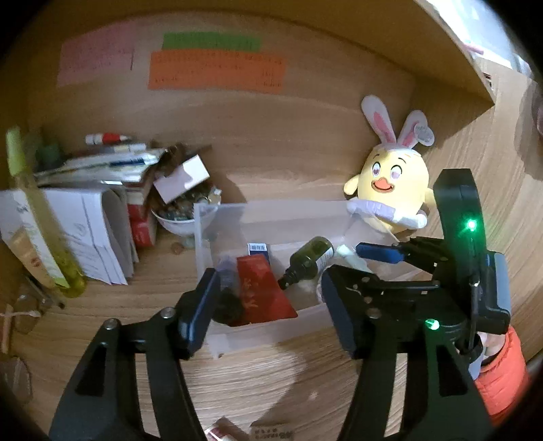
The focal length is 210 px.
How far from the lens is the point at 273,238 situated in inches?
12.29

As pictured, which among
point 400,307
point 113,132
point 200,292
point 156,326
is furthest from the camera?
point 113,132

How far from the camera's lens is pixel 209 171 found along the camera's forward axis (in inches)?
13.14

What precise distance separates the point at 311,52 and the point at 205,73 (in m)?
0.174

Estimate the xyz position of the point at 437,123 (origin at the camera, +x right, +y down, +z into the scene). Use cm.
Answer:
(35.1, -20.1, 30.0)

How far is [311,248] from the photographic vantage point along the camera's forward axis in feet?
0.861

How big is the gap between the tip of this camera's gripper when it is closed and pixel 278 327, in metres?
0.061

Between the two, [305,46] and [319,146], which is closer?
[305,46]

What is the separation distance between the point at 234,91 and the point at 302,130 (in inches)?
5.50

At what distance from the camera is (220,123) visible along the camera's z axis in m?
0.293

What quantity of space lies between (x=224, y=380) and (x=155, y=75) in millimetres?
386

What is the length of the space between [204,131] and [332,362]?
13.97 inches

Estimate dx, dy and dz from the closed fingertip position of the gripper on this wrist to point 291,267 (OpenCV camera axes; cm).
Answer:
(2.4, 2.4, 11.9)

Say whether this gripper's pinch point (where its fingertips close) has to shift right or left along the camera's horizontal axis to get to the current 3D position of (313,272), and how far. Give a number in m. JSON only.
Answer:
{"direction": "right", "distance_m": 0.051}

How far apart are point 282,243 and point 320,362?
0.620ft

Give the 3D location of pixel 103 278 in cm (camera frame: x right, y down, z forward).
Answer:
(-21.4, 7.6, 19.5)

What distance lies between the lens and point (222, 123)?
0.968 feet

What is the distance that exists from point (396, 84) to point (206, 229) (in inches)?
18.63

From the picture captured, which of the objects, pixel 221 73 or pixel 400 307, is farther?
pixel 221 73

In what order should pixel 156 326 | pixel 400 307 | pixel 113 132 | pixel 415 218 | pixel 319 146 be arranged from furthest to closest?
pixel 319 146 > pixel 415 218 > pixel 113 132 > pixel 400 307 > pixel 156 326

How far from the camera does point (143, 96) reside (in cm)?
22.3

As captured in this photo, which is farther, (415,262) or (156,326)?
(415,262)

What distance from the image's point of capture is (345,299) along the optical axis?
0.082 metres

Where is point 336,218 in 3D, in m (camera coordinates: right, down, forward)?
(0.106, -0.002, 0.330)

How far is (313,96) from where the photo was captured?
0.309 metres

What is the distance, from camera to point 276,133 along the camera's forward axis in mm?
334

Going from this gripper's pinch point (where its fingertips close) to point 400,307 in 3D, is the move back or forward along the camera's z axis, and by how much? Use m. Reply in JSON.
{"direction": "back", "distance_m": 0.020}
